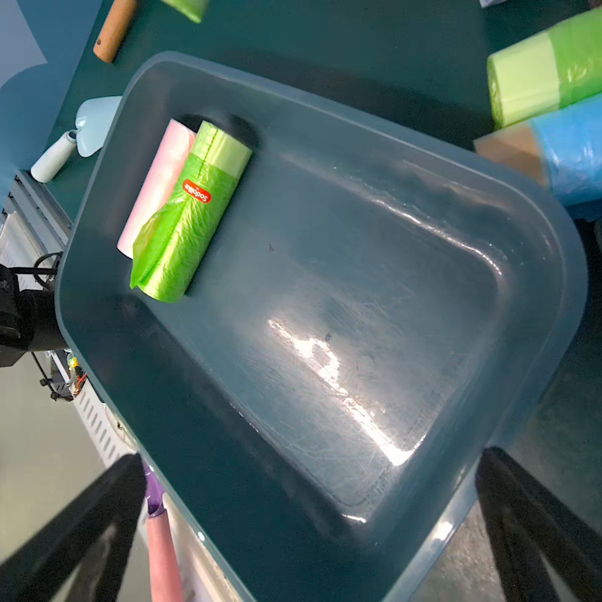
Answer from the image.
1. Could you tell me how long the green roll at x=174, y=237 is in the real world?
0.142 m
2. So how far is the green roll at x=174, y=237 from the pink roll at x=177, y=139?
0.086 m
